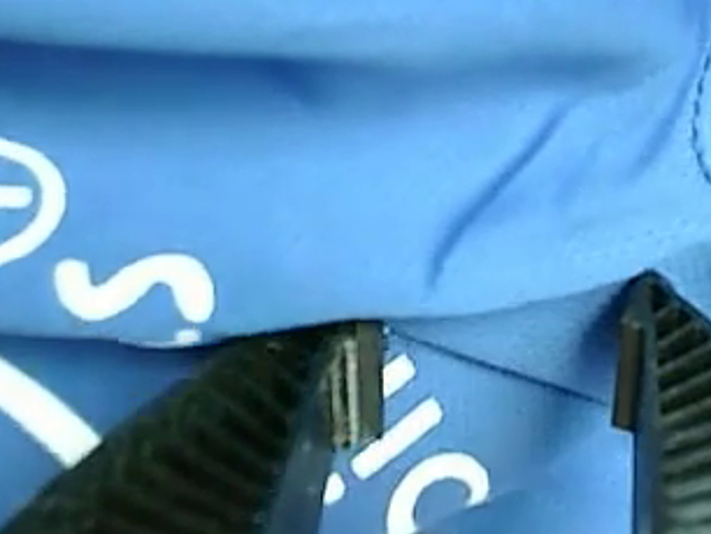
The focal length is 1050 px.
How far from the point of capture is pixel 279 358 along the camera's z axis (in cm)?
11.9

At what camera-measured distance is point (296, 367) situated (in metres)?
0.118

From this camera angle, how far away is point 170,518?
0.310 ft

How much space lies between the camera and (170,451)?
102 mm

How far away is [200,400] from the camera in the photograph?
4.29 inches

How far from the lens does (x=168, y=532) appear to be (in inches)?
3.66

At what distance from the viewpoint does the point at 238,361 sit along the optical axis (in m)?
0.117

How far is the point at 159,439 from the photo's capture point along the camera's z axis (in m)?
0.103
